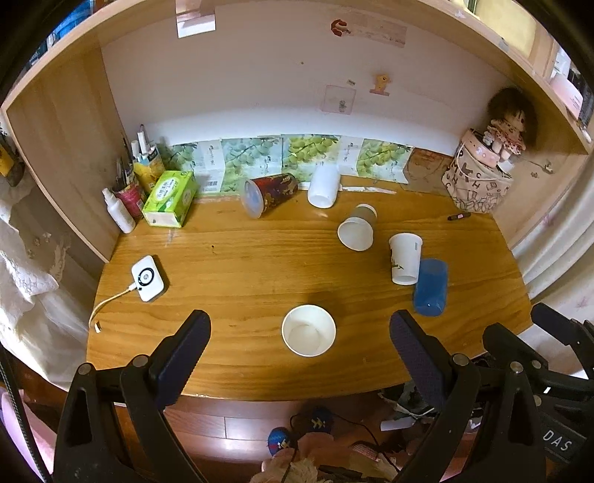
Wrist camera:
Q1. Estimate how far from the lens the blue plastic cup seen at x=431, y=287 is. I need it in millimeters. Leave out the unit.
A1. 367

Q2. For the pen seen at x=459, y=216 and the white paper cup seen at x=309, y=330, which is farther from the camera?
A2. pen

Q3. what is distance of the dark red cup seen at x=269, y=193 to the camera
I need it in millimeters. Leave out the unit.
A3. 450

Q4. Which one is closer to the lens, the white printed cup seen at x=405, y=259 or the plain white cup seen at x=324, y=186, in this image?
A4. white printed cup

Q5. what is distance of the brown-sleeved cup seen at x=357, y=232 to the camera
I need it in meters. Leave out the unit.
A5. 0.434

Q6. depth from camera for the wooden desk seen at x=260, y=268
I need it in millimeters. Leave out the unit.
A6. 427

